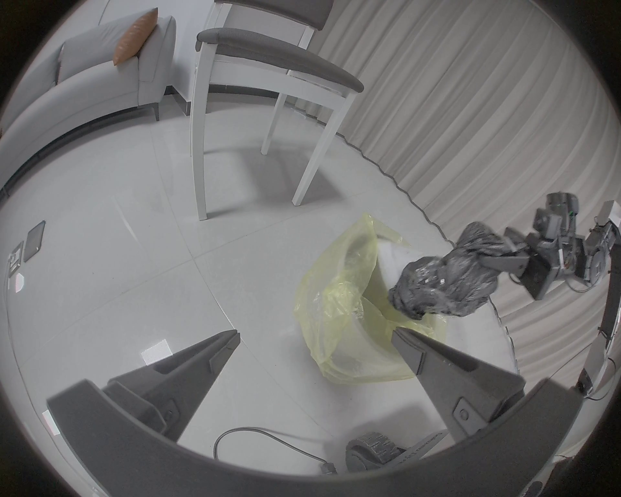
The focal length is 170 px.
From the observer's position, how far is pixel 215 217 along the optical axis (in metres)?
0.457

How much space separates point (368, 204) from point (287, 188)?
0.468 m

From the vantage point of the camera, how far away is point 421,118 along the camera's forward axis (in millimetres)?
922

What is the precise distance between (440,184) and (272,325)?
4.831ft

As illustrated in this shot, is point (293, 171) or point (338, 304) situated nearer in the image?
point (338, 304)

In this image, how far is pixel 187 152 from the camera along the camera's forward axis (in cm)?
55.2

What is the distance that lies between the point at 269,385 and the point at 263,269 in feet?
0.921

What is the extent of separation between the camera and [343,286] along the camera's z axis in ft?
0.585

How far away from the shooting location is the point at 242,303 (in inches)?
14.41

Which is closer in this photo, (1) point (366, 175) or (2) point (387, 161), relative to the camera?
(1) point (366, 175)

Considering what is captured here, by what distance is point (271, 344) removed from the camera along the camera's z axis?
1.121 ft

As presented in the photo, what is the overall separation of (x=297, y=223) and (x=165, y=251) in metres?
0.412

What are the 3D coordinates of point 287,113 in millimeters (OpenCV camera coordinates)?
(-222, -1324, 1339)

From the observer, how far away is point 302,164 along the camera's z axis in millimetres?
830

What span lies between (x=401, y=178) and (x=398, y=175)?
0.162ft

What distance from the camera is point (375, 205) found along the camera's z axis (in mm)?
899

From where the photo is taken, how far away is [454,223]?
108.3 cm

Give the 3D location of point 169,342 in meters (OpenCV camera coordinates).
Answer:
(-0.288, 0.190, 0.253)

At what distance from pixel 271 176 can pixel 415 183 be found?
1.212 m

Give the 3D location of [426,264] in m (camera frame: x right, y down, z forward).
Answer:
(0.141, 0.017, 0.177)

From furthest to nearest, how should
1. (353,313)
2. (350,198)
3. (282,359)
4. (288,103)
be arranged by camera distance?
(288,103) → (350,198) → (282,359) → (353,313)

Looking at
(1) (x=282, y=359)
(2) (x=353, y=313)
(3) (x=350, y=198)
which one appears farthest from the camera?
(3) (x=350, y=198)
